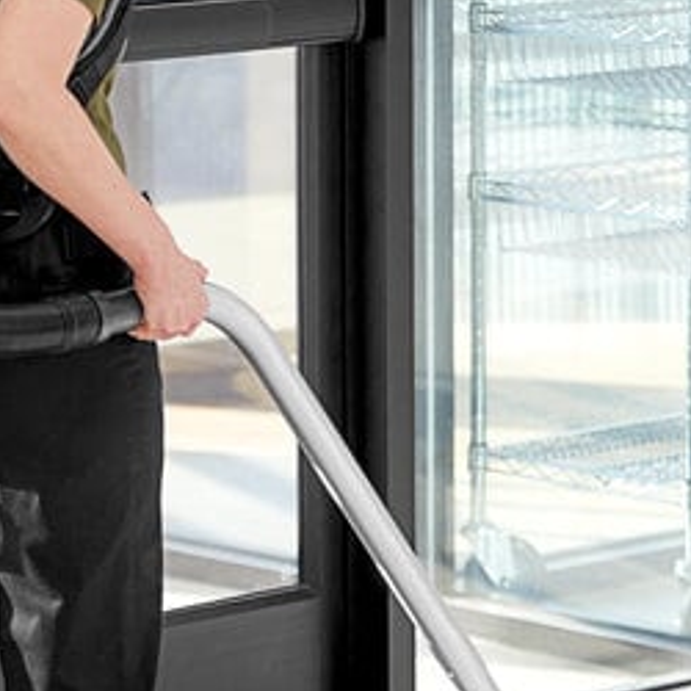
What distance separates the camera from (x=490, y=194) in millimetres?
6455

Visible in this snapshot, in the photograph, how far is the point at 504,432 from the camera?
21.4 feet

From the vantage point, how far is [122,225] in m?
3.95

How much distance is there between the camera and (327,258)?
6.25m

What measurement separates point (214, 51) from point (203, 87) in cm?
10

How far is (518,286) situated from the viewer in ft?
21.5

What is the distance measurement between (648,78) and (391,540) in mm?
2429

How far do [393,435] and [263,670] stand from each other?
304 millimetres

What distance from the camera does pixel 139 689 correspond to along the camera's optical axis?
418 centimetres

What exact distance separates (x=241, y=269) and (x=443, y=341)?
13.9 inches

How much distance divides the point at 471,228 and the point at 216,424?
1.43ft

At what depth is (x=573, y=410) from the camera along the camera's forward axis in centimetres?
668

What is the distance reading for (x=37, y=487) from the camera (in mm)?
4095

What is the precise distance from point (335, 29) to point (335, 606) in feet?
2.21

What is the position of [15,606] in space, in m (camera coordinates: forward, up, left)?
(4.15, -0.20, 0.25)

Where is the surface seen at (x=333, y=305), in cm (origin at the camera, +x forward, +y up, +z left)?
(626, 5, 1)

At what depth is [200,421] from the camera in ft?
20.3

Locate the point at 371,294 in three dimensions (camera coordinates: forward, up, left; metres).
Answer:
(6.26, 0.06, -0.03)
